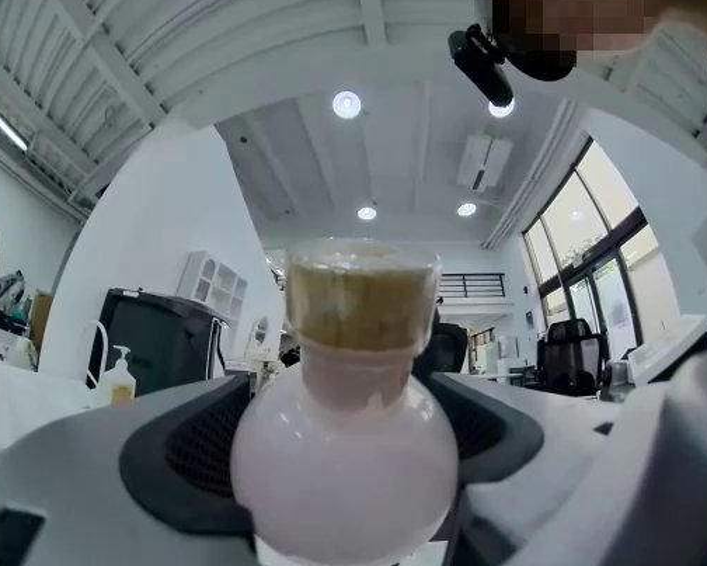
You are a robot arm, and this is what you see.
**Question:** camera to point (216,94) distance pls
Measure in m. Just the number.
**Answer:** 1.04

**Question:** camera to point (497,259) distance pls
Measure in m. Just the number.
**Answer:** 6.19

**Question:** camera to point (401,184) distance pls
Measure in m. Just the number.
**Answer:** 5.77

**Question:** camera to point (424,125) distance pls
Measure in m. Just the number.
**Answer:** 4.02

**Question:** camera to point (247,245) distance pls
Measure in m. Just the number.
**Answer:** 3.29

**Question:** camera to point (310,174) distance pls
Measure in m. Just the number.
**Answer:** 5.61

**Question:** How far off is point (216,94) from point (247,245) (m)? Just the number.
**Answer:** 2.50

